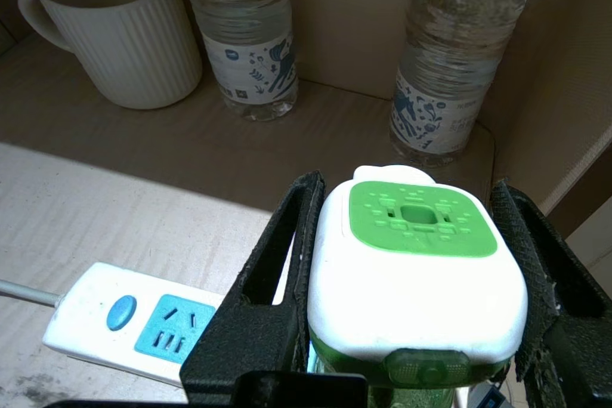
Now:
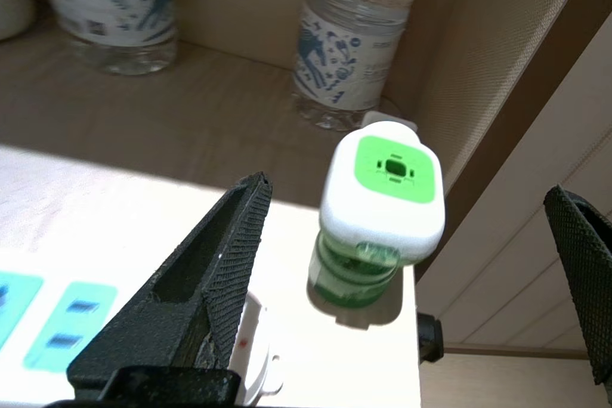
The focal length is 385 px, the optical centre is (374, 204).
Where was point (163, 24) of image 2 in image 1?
[288, 81]
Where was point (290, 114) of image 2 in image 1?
[388, 149]
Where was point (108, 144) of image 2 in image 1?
[249, 186]
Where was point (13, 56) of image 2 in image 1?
[190, 110]
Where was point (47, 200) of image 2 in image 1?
[213, 234]
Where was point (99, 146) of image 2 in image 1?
[244, 188]
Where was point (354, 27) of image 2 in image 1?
[439, 94]
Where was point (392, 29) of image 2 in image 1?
[476, 91]
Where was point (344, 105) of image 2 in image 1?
[432, 150]
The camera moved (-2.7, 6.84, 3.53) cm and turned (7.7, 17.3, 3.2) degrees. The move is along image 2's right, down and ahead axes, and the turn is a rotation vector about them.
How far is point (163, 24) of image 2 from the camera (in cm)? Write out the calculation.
In image 1: (288, 81)
Lens distortion: small
Without the rotation = (288, 81) rotated by (-7.7, -17.3, -3.2) degrees = (152, 134)
Disparity in y = 134 − 24 = 110 px
Pixels from centre = 134 − 204 = -70 px
Depth = (focal length × move down − pixels from centre × move ahead) ÷ disparity = (385 × 6.84 − (-70) × 3.53) ÷ 110 = (2633.4 − (-247.1)) ÷ 110 = 2880.5 ÷ 110 = 26.2 cm
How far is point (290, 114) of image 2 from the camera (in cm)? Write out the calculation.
In image 1: (388, 149)
Lens distortion: small
Without the rotation = (388, 149) rotated by (-7.7, -17.3, -3.2) degrees = (268, 203)
Disparity in y = 203 − 114 = 89 px
Pixels from centre = 203 − 204 = -1 px
Depth = (focal length × move down − pixels from centre × move ahead) ÷ disparity = (385 × 6.84 − (-1) × 3.53) ÷ 89 = (2633.4 − (-3.53)) ÷ 89 = 2636.93 ÷ 89 = 29.6 cm
